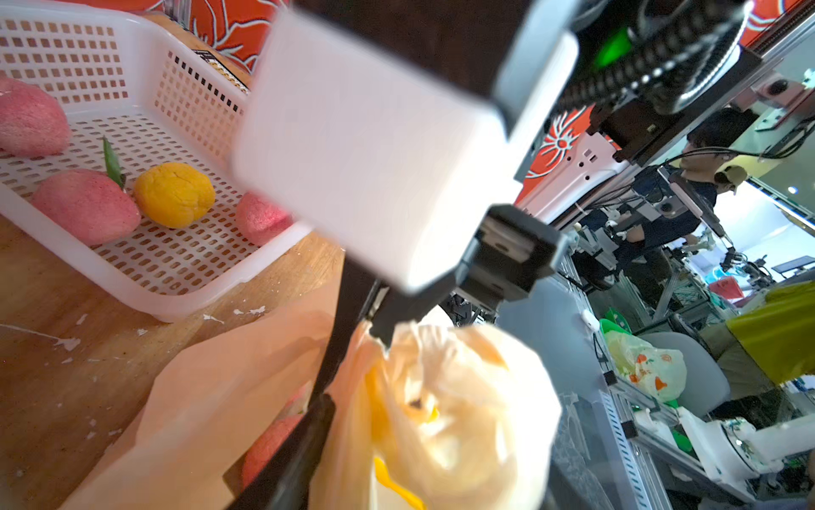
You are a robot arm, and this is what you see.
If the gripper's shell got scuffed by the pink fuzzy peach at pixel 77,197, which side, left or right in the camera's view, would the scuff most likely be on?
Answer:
left
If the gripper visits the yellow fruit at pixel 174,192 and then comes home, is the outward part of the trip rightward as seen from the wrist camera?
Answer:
no
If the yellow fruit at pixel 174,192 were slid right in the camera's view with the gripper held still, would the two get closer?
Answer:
yes
